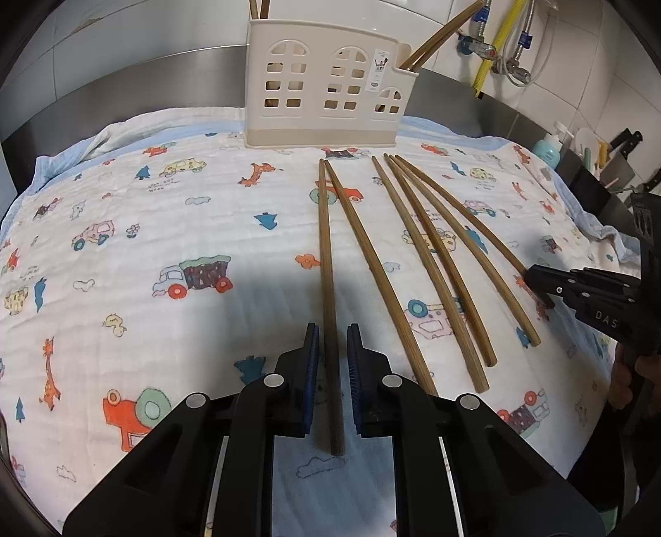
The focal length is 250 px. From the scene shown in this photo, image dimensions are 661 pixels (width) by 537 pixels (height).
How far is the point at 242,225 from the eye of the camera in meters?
0.169

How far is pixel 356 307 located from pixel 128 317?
136mm

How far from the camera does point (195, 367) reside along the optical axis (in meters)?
0.105

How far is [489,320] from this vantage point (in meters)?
0.151

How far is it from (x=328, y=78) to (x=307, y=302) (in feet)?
0.702

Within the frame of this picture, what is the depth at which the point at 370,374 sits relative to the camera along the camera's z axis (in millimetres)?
83

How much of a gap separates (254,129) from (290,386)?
246 mm

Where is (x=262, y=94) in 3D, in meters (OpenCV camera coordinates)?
(-0.068, -0.167, 0.199)

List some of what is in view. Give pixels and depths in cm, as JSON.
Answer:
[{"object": "cream holder", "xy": [326, 95], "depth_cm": 21.7}, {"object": "cartoon-print cloth", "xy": [165, 207], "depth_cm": 16.9}]

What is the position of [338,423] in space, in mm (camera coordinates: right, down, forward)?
(2, 72, 102)

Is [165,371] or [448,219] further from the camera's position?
[448,219]

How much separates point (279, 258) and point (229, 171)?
116 mm

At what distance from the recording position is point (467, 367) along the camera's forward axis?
12.7cm

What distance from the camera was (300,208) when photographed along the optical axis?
0.622 ft

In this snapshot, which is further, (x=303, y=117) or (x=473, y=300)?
(x=303, y=117)

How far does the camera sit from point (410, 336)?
13.4 cm

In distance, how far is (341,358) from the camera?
12.3cm

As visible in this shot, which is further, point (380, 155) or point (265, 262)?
point (380, 155)
